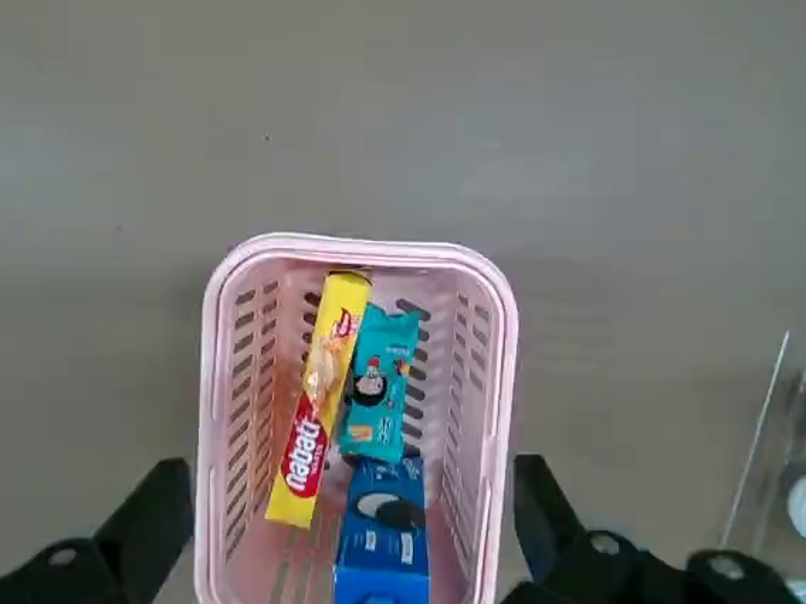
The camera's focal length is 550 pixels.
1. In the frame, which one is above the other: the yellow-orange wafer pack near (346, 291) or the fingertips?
the yellow-orange wafer pack near (346, 291)
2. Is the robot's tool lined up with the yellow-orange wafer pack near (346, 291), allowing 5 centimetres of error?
yes
